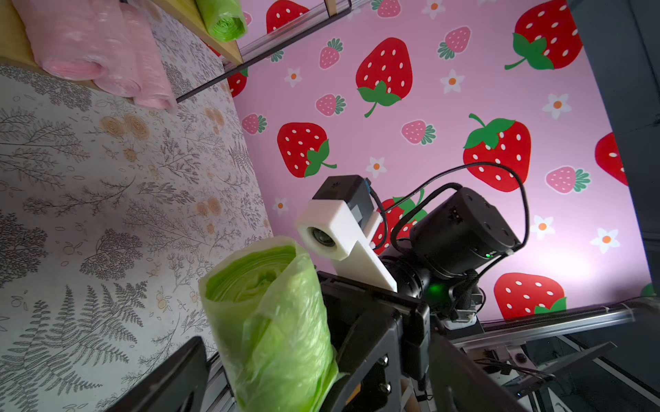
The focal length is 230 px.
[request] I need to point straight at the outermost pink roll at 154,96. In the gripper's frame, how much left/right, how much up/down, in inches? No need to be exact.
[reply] left by 10 and up by 3
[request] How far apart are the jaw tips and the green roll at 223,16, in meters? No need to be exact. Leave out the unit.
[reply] 0.36
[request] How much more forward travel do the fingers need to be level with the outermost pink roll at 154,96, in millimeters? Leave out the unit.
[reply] 329
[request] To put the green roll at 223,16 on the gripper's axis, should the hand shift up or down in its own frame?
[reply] up
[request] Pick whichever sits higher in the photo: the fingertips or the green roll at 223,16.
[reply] the green roll at 223,16
